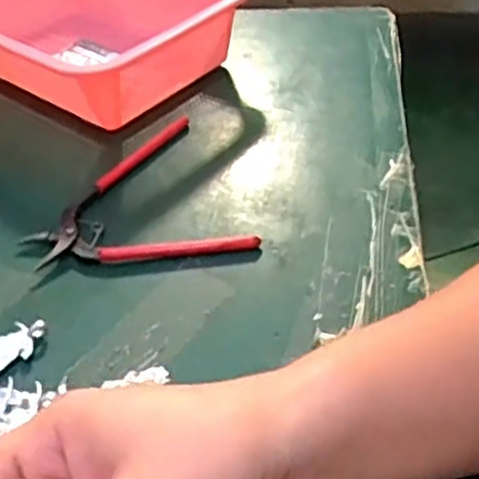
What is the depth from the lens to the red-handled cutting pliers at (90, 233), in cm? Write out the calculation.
Edges: (20, 244), (260, 238)
Real size across the line of sight ≈ 16.6 cm
Size in pixels = sqrt((260 - 20)^2 + (244 - 238)^2) = 240 px
Focal length ≈ 710 px
Depth = focal length * real size / size in pixels = 710 * 16.6 / 240 = 49.1 cm
